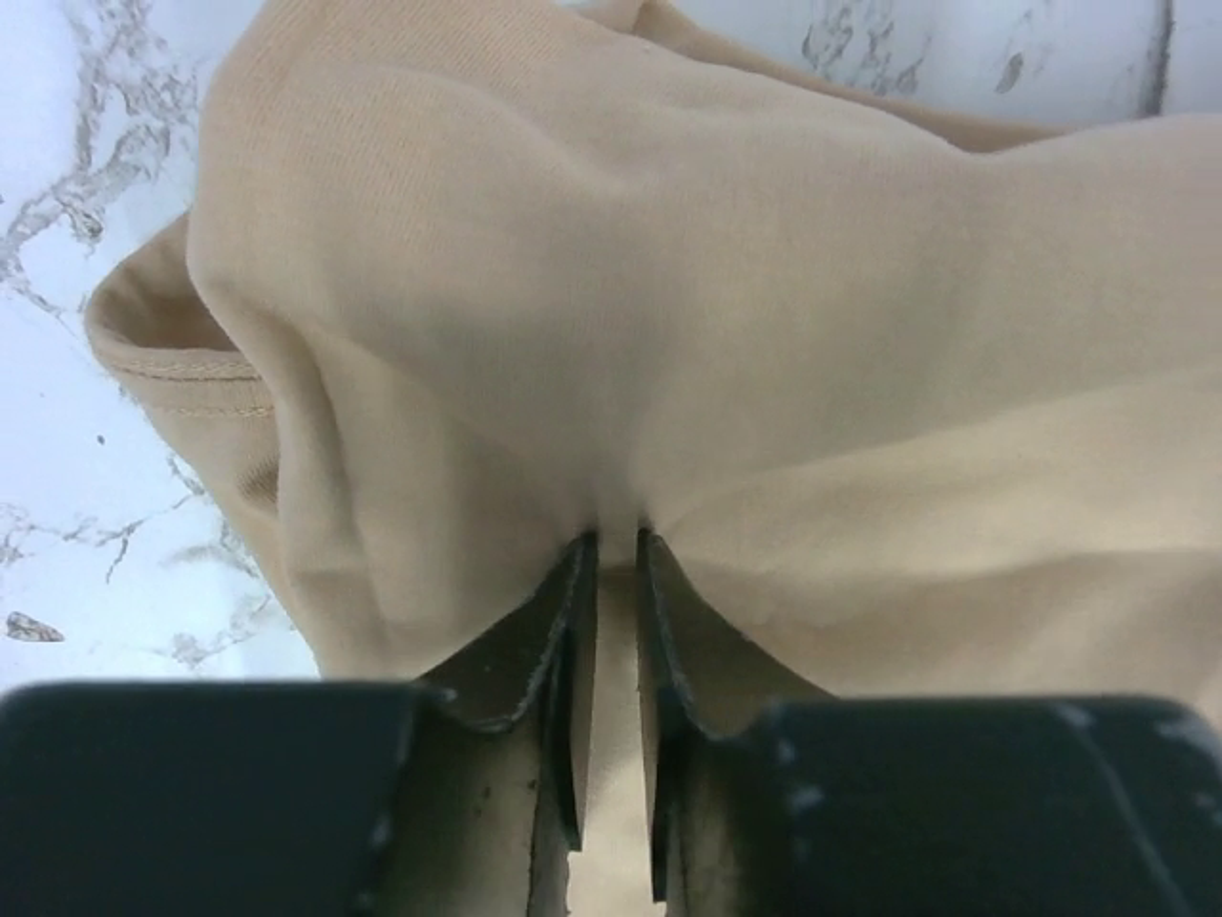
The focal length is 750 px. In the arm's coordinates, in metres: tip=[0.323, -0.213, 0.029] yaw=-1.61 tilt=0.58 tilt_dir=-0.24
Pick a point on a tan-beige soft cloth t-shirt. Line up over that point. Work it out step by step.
Tan-beige soft cloth t-shirt: at (524, 272)
Spot straight below the gripper: (613, 554)
Offset right in the image ≈ -0.015 m
Offset up in the image ≈ 0.055 m
Image right, in the arm's axes = (cos(yaw), sin(yaw)) = (cos(-1.61), sin(-1.61)) = (-0.039, -0.999)
Image up, in the arm's axes = (-sin(yaw), cos(yaw)) = (0.999, -0.039)
Move = offset right × image right + offset up × image up = -0.015 × (-0.039, -0.999) + 0.055 × (0.999, -0.039) = (0.056, 0.013) m
New position = tip + move = (0.323, -0.213) + (0.056, 0.013) = (0.379, -0.200) m
Distance to move = √(0.056² + 0.013²) = 0.057 m
Lined up to begin with (within 0.02 m)? 0.057 ≥ 0.02, so no
